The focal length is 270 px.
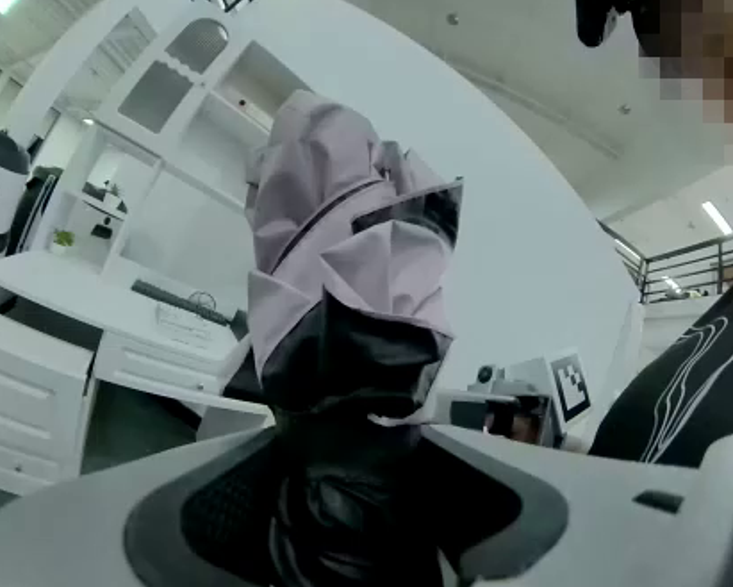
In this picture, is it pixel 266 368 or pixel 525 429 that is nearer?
pixel 266 368

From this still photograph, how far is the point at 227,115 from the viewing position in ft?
2.999

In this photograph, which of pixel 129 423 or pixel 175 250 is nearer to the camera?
pixel 129 423

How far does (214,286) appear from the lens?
4.735 feet

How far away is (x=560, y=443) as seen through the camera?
0.556ft

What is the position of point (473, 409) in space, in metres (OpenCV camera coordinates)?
(0.077, 0.081, 0.176)

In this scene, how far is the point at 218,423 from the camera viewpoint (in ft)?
3.852

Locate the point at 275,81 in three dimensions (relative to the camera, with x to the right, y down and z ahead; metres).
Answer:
(-0.395, -0.976, 1.002)

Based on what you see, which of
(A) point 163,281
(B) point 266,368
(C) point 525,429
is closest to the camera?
(B) point 266,368

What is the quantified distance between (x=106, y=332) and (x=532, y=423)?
0.857 m

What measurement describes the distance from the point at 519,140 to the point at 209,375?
2.148 meters

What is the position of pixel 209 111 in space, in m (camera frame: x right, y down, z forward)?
(-0.661, -0.797, 0.922)

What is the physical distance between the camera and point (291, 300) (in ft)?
0.299

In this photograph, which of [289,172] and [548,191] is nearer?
[289,172]

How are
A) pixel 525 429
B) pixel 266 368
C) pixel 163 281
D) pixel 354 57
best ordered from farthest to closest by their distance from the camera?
pixel 354 57 → pixel 163 281 → pixel 525 429 → pixel 266 368

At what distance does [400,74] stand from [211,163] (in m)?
1.327

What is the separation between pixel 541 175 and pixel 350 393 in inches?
80.06

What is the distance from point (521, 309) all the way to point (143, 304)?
180.9 cm

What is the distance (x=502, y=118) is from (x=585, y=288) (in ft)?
4.113

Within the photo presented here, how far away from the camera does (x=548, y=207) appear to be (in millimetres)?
1532

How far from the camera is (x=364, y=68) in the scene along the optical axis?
142.3 cm

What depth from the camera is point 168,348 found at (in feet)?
2.049

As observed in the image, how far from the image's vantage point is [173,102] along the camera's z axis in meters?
0.708
